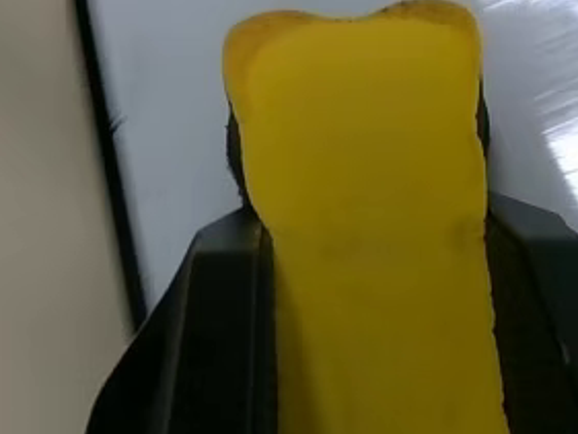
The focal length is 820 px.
Could you estimate how far the surface at (377,126) is from the camera?
92 mm

Could you estimate how far the eraser at pixel (373,280) is from the camera?
88 mm

Could you estimate how far the surface at (190,288) is from the camera?
82 mm

Could you estimate how far the surface at (161,145) is from the camera?
134 mm

Could you estimate how far the surface at (564,130) is from the camera?
116 mm

